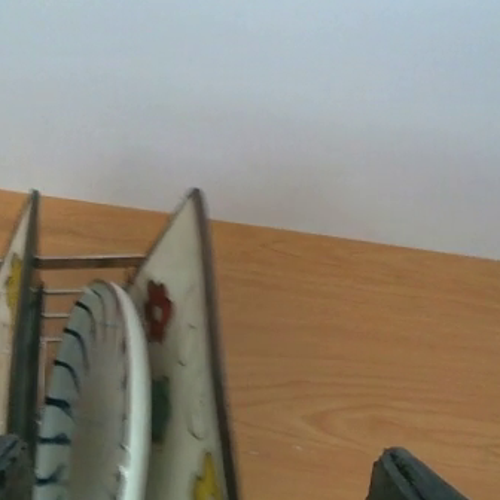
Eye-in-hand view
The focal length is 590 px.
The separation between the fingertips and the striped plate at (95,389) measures 27.5 cm.
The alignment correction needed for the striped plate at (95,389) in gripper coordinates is 6.8 cm to the left and 16.0 cm down.
